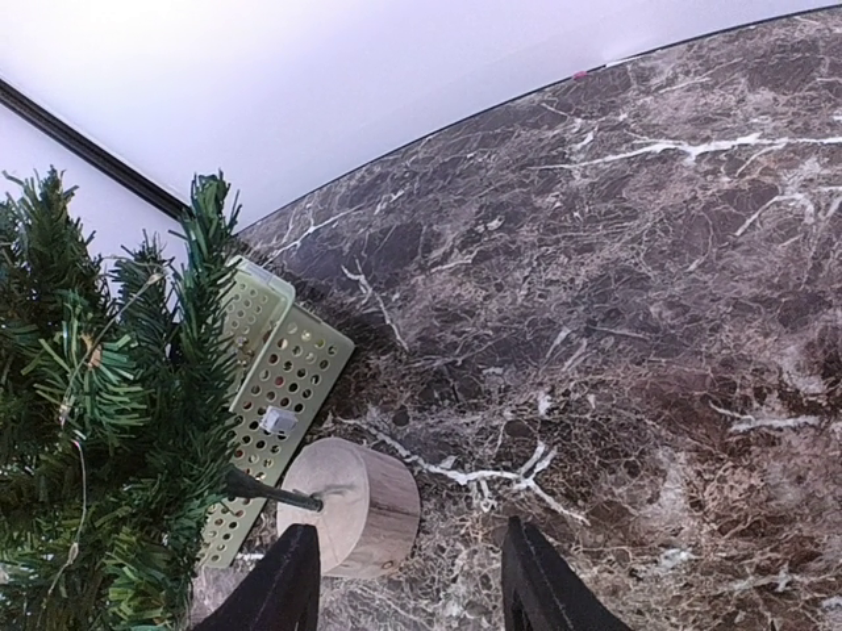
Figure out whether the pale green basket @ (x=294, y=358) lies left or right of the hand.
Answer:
Left, that's it.
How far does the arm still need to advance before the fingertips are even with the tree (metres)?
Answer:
Roughly 0.042 metres.
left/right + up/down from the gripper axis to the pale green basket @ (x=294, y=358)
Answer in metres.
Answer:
The gripper should go 0.096 metres left and 0.100 metres down.
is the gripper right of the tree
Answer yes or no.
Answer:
Yes
